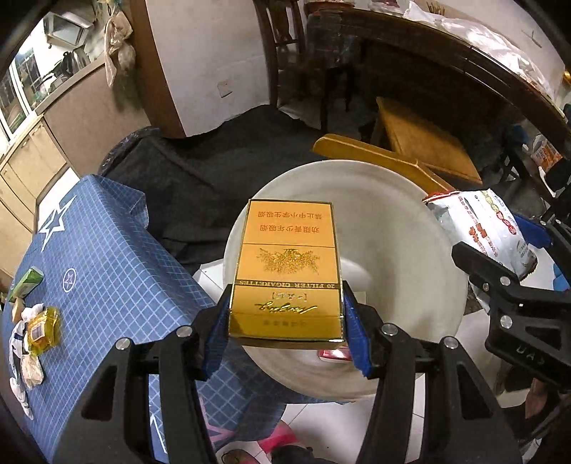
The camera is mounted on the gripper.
Input: Who is nearer to the camera, the spot at 298,61 or the white bucket seen at 400,228?
Output: The white bucket seen at 400,228
Input: At which pixel can you see the blue gridded worktop, and how far away, in millimeters?
Output: 107,271, 209 millimetres
Input: Please report the distance between the lens and the gold cigarette pack.
Output: About 108 millimetres
